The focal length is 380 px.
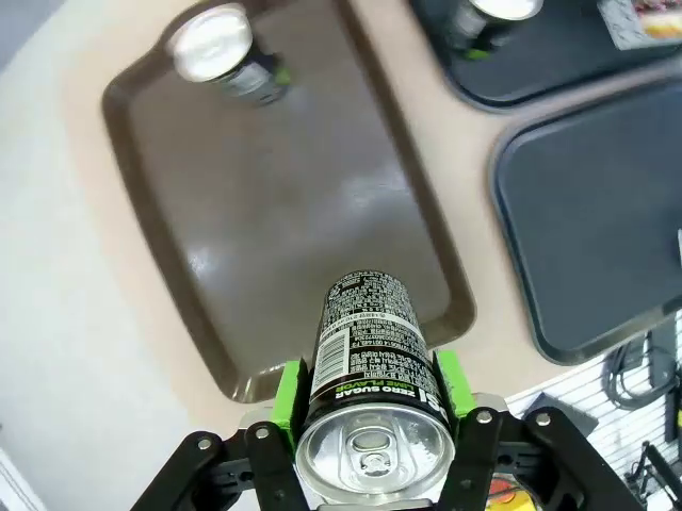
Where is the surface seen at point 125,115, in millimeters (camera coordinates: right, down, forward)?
(-248, -177, 352)

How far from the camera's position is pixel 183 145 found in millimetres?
357

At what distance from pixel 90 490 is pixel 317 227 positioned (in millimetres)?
722

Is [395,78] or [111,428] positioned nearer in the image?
[395,78]

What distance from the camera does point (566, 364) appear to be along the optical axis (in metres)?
0.374

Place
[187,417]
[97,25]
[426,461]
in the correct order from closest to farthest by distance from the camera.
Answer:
[426,461], [97,25], [187,417]

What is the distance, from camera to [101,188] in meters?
0.382

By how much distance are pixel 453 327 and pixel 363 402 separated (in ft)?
0.940

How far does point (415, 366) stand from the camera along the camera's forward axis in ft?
0.387

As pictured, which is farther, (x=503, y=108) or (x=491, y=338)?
(x=491, y=338)

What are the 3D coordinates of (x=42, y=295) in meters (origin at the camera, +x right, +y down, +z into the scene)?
(-0.450, 0.030, 0.439)

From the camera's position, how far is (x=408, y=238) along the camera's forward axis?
362 millimetres

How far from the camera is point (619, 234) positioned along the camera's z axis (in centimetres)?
33.6

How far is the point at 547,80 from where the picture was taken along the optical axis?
0.305 metres

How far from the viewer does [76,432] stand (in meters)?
0.516

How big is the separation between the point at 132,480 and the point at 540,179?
74.6cm

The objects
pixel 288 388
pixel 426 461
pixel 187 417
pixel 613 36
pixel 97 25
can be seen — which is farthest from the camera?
pixel 187 417

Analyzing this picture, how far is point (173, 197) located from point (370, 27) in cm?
26.4

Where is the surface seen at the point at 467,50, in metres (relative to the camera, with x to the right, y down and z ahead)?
(0.104, -0.197, 0.287)

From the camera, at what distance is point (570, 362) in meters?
0.373

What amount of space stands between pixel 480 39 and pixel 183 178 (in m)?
0.310

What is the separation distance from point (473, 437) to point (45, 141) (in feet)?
1.837

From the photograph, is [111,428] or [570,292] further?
[111,428]
